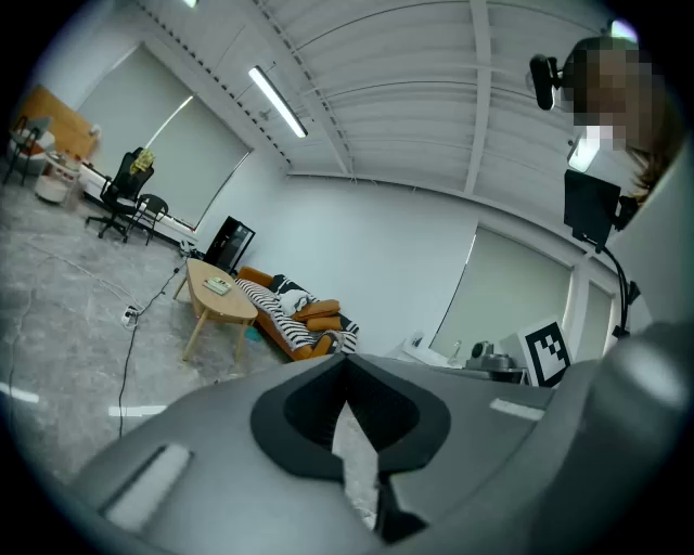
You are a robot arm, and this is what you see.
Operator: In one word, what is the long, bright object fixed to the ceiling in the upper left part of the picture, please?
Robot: Light
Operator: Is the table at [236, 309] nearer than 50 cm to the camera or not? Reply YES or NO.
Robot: NO
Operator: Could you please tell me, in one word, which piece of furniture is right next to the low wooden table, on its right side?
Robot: Sofa
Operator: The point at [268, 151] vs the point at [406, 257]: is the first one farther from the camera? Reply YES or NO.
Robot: YES
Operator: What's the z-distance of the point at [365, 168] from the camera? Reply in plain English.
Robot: Close to 246 cm.
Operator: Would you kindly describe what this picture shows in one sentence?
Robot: A wide-angle view of a bright room with a grey marbled floor, a wooden table, an orange sofa with striped covers, office chairs and covered windows, seen past a grey and black gripper, with a person partly visible at the upper right.
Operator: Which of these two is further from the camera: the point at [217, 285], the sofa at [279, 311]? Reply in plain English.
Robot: I'd go with the sofa.
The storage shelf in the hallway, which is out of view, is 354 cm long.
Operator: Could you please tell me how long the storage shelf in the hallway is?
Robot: 354 cm long
